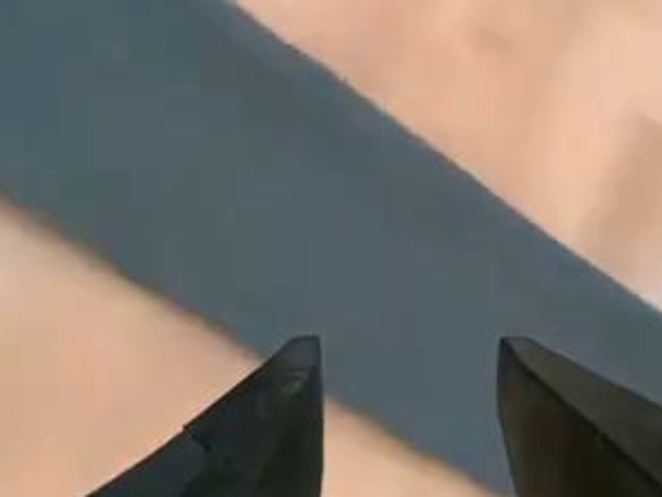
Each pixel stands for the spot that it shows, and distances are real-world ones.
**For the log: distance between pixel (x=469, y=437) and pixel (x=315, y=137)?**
About 162 mm

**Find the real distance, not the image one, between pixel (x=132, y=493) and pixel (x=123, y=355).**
About 231 mm

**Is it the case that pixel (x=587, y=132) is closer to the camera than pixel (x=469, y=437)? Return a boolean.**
False

